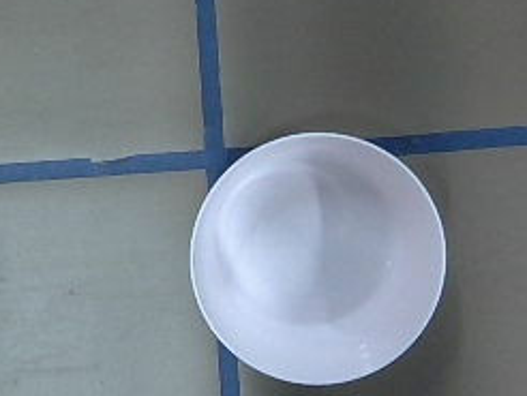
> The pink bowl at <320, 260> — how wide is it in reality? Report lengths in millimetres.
122 millimetres
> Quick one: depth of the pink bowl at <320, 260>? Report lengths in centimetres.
51.2 centimetres
